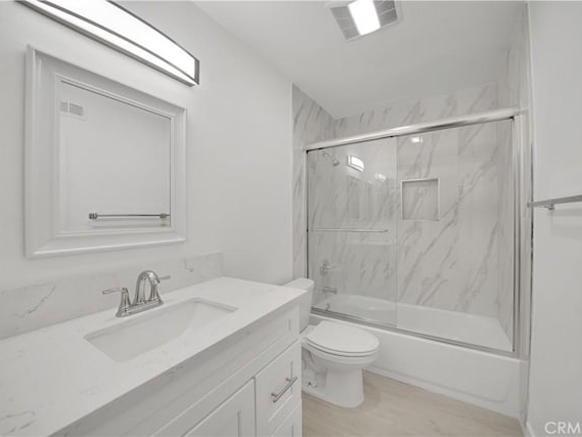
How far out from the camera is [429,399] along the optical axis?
1.68 meters

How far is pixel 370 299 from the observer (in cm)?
230

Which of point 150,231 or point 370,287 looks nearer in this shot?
point 150,231

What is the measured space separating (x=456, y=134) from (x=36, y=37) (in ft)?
9.14

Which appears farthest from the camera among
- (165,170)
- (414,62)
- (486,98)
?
(486,98)

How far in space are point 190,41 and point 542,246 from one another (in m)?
2.04

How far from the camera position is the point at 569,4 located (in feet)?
2.97

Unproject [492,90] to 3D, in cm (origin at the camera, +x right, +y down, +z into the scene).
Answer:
(176, -112, 226)

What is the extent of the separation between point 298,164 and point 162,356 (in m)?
1.93

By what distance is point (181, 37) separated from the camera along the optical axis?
1307 mm

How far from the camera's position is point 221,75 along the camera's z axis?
1.54 m

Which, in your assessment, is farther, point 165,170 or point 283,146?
point 283,146

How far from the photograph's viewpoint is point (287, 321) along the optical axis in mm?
1076

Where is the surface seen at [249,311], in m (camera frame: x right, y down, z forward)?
(-0.16, 0.34, 0.92)

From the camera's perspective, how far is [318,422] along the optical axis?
59.0 inches

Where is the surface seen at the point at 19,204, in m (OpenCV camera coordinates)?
(-0.87, -0.05, 0.78)

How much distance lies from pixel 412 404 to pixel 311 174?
1.90m

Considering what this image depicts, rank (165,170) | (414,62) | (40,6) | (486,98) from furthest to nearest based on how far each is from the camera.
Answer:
(486,98) → (414,62) → (165,170) → (40,6)

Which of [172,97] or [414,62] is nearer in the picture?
[172,97]

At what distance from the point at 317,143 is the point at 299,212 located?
0.66 meters

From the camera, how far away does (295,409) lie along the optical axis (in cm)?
112

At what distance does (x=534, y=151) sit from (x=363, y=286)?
59.9 inches

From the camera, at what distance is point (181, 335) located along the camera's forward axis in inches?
40.9
